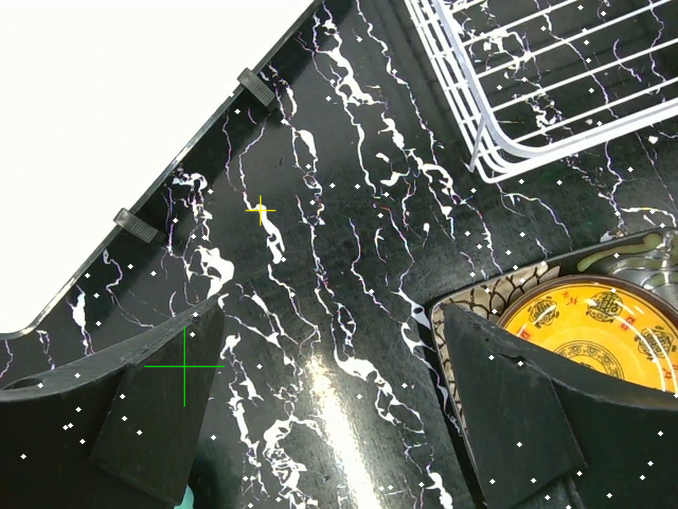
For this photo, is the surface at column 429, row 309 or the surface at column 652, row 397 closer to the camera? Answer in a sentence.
The nearer one is the surface at column 652, row 397.
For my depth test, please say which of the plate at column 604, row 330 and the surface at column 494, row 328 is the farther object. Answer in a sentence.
The plate at column 604, row 330, it's more distant.
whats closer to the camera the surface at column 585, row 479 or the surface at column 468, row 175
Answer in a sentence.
The surface at column 585, row 479 is closer to the camera.
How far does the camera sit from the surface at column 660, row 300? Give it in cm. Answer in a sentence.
It's roughly 28 centimetres from the lens.
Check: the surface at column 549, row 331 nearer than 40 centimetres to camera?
Yep.
